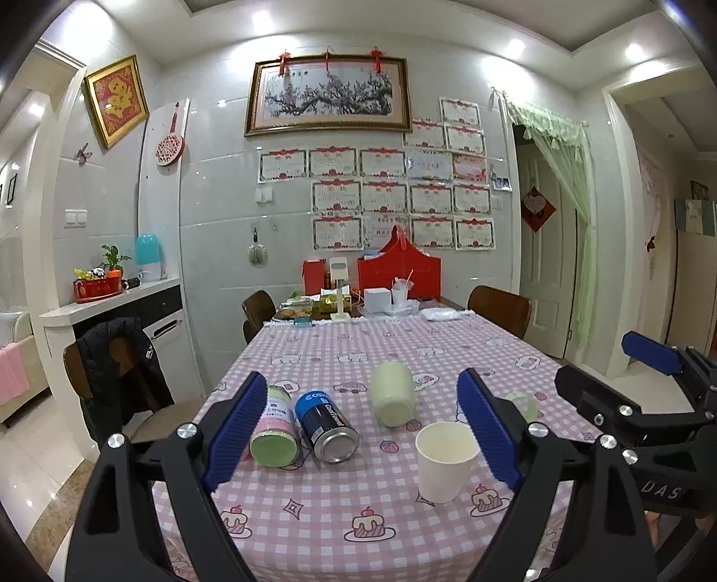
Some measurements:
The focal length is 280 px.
Camera-to-pink-and-green jar at (276, 430) range?
[A] 12.6in
[B] 6.9in
=> A
Is the spot at pixel (395, 270) nearer the camera than the spot at pixel (568, 271), or is it the reverse?
[A] the spot at pixel (568, 271)
[B] the spot at pixel (395, 270)
=> B
Depth estimate for the spot at pixel (243, 428), please.
[A] 2.0in
[B] 3.4in
[C] 1.2in
=> B
In terms of distance from the camera, does the spot at pixel (479, 417) exceed the spot at pixel (363, 507)?
[A] No
[B] Yes
=> A
Is the spot at pixel (359, 274) out past 80in from the camera?
[A] Yes
[B] No
=> B
